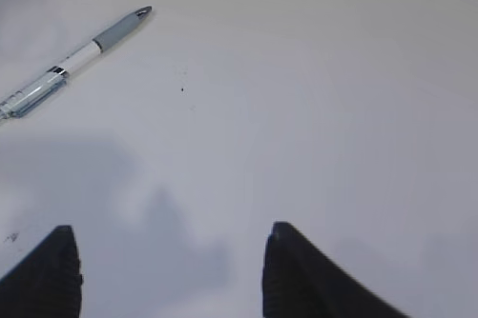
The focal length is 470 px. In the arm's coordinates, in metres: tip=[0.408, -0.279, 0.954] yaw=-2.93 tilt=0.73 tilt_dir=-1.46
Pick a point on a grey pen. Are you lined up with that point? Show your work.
Grey pen: pixel (30, 97)
Where the gripper would land if lowered vertically: (139, 264)
Error right in the picture ≈ -0.075 m
Error up in the picture ≈ 0.110 m
Picture right, in the arm's axes = (cos(yaw), sin(yaw)) = (cos(-2.93), sin(-2.93)) = (-0.978, -0.210)
Picture up, in the arm's axes = (-sin(yaw), cos(yaw)) = (0.210, -0.978)
Move = error right × picture right + error up × picture up = -0.075 × (-0.978, -0.210) + 0.110 × (0.210, -0.978) = (0.096, -0.092) m
New position = tip + move = (0.408, -0.279) + (0.096, -0.092) = (0.504, -0.371) m
Distance to move = √(0.096² + (-0.092)²) = 0.133 m
Lined up (within 0.02 m)? 0.133 ≥ 0.02, so no
